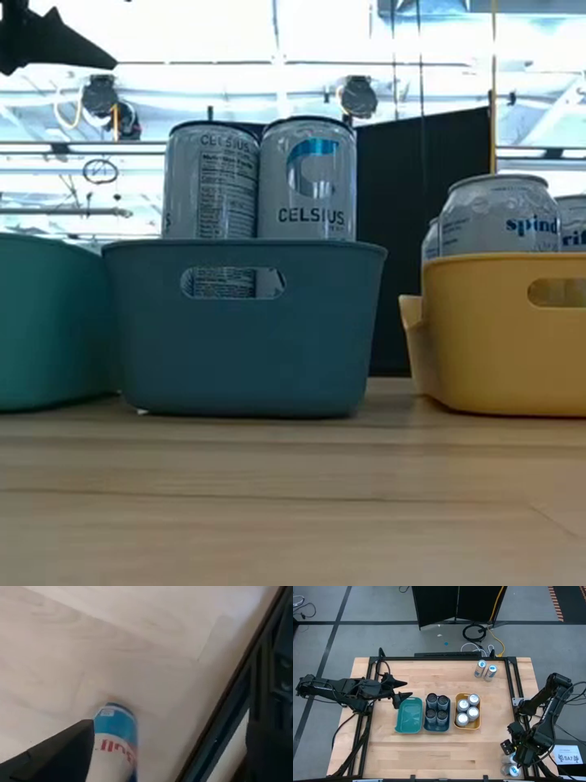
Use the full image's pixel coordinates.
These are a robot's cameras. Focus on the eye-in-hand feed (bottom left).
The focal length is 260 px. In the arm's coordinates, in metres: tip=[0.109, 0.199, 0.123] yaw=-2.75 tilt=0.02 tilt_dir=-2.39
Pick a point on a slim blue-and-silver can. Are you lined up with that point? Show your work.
Slim blue-and-silver can: at (110, 753)
Where the gripper would land: (155, 653)
Gap right in the picture ≈ -0.032 m
Gap up in the picture ≈ -0.044 m
Picture right, in the arm's axes = (cos(yaw), sin(yaw)) = (cos(-2.75), sin(-2.75)) = (-0.924, -0.382)
Picture up, in the arm's axes = (-sin(yaw), cos(yaw)) = (0.382, -0.924)
Move = gap right · picture right + gap up · picture up = -0.032 · (-0.924, -0.382) + (-0.044) · (0.382, -0.924) = (0.013, 0.053) m
Target = tip + move = (0.109, 0.199) + (0.013, 0.053) = (0.122, 0.252) m
Length of the move = √(0.013² + 0.053²) = 0.055 m
Lined up (within 0.02 m)? 0.055 ≥ 0.02, so no
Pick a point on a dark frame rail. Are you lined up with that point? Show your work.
Dark frame rail: at (264, 675)
Where the gripper would land: (155, 653)
Gap right in the picture ≈ 0.079 m
Gap up in the picture ≈ -0.005 m
Picture right, in the arm's axes = (cos(yaw), sin(yaw)) = (cos(-2.75), sin(-2.75)) = (-0.924, -0.382)
Picture up, in the arm's axes = (-sin(yaw), cos(yaw)) = (0.382, -0.924)
Move = gap right · picture right + gap up · picture up = 0.079 · (-0.924, -0.382) + (-0.005) · (0.382, -0.924) = (-0.075, -0.026) m
Target = tip + move = (0.109, 0.199) + (-0.075, -0.026) = (0.034, 0.173) m
Length of the move = √((-0.075)² + (-0.026)²) = 0.079 m
Lined up (within 0.02 m)? 0.079 ≥ 0.02, so no
